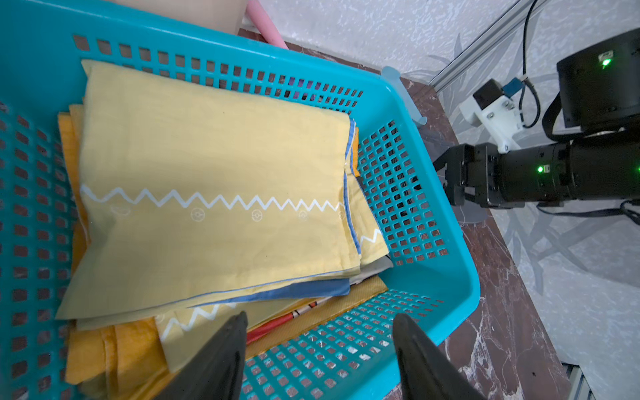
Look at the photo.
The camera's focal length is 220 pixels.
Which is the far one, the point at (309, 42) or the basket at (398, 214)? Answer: The point at (309, 42)
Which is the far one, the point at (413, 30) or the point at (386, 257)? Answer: The point at (413, 30)
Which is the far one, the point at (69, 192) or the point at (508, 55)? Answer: The point at (508, 55)
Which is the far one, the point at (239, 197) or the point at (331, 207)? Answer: The point at (331, 207)
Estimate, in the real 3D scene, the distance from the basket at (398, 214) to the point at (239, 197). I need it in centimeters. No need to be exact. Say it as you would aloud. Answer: Twenty centimetres
